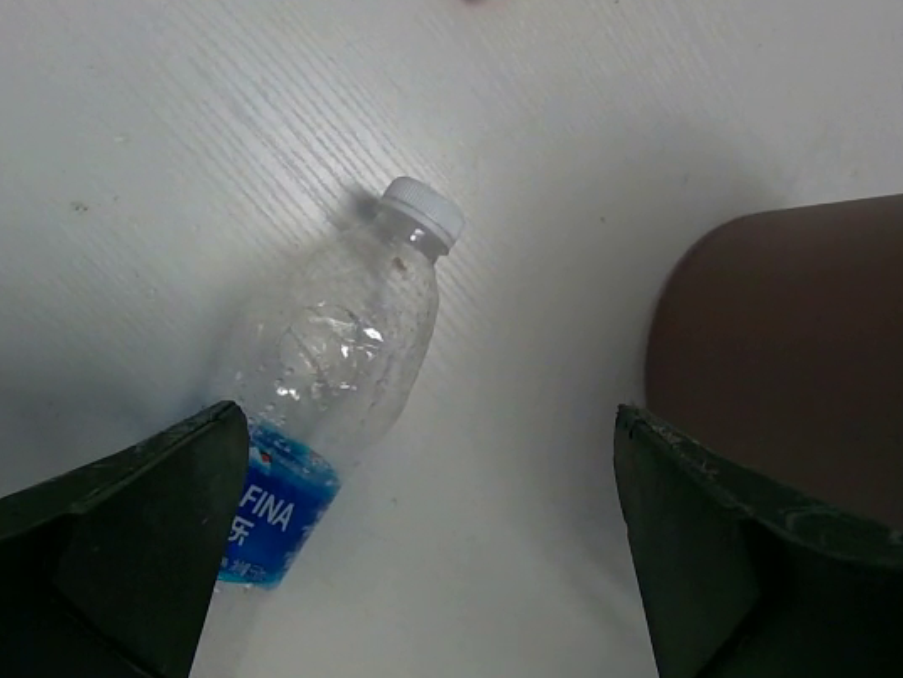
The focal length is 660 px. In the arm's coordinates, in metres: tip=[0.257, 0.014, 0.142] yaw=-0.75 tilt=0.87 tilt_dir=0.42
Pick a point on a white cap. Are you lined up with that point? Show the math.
White cap: pixel (409, 195)
Going straight down, the gripper lands at: (304, 355)
Offset right in the image ≈ 0.028 m
Offset up in the image ≈ 0.060 m
Image right, in the arm's axes = (cos(yaw), sin(yaw)) = (cos(-0.75), sin(-0.75)) = (0.732, -0.682)
Image up, in the arm's axes = (-sin(yaw), cos(yaw)) = (0.682, 0.732)
Move = offset right × image right + offset up × image up = 0.028 × (0.732, -0.682) + 0.060 × (0.682, 0.732) = (0.061, 0.025) m
New position = tip + move = (0.257, 0.014) + (0.061, 0.025) = (0.318, 0.039) m
Distance to move = √(0.061² + 0.025²) = 0.066 m
Lined up (within 0.02 m)? 0.066 ≥ 0.02, so no
